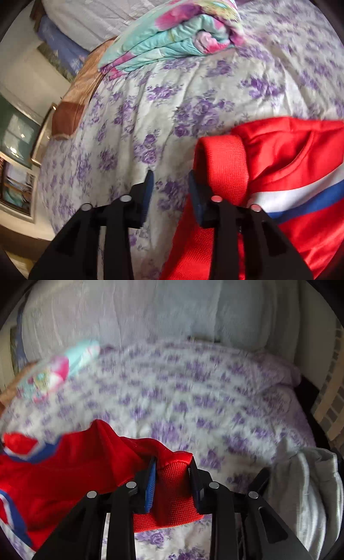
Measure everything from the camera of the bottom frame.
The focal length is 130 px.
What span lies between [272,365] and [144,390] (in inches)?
18.76

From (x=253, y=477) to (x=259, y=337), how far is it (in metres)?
0.56

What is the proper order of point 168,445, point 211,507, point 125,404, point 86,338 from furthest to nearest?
point 86,338, point 125,404, point 168,445, point 211,507

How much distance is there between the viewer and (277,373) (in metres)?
0.35

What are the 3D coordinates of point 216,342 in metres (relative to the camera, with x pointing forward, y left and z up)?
(0.440, -0.179, 0.344)

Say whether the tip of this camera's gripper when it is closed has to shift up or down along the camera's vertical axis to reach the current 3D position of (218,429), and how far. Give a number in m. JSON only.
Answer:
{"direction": "up", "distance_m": 0.031}

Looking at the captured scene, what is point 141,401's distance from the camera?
1.123ft

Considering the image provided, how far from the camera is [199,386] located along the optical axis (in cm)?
39.4

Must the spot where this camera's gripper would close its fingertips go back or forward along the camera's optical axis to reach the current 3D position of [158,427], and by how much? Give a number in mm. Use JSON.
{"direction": "forward", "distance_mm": 151}

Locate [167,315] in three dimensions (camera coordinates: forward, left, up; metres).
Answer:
(0.398, 0.019, 0.454)

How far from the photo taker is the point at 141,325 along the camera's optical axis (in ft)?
1.50

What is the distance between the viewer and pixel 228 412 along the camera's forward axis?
33.2 centimetres

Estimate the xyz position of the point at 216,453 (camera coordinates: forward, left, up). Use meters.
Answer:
(0.243, -0.086, -0.051)

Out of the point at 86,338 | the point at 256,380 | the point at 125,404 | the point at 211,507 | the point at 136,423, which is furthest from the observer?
the point at 86,338

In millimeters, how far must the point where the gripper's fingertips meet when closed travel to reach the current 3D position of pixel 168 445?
122

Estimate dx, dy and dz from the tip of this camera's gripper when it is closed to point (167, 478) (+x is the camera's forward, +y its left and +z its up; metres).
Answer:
(-0.031, 0.005, -0.004)

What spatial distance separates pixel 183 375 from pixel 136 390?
0.534 ft

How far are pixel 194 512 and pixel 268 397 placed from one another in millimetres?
491

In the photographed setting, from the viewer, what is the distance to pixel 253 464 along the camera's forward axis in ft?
0.74

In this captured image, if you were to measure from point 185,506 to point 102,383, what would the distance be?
18.55 inches

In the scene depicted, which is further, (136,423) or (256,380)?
(256,380)

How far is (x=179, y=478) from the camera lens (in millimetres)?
99

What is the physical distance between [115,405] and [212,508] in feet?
1.09

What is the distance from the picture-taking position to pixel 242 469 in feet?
0.72

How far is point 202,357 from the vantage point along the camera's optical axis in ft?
1.40

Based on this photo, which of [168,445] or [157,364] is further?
[157,364]
